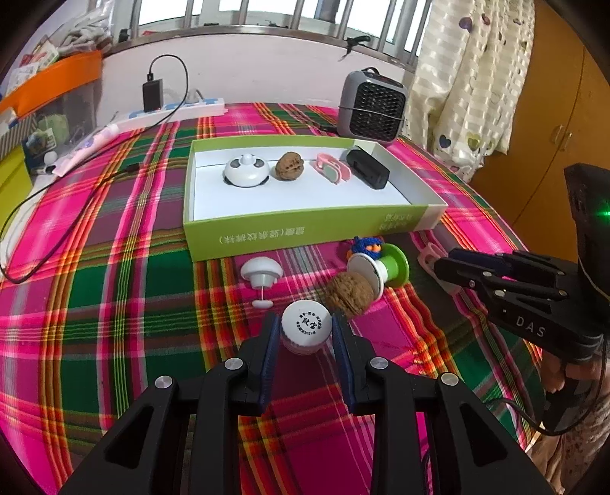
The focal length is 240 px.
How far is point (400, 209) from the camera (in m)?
0.184
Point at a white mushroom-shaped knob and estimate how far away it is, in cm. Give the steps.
Pixel: (261, 272)
Opposite edges: (252, 286), (283, 274)
Size in the image = √((283 - 252)² + (286 - 274)²) = 33 px
True size ≈ 2.0 cm
Depth = focal length · true size / size in the image = 240 · 2.0 / 33 = 14.5 cm
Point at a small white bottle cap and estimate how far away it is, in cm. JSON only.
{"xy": [305, 329], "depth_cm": 11.4}
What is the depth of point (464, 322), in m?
0.156
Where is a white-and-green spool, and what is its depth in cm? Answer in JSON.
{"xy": [381, 266], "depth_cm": 14.6}
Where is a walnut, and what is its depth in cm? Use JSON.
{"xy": [349, 293], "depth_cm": 13.3}
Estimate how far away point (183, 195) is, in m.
0.199
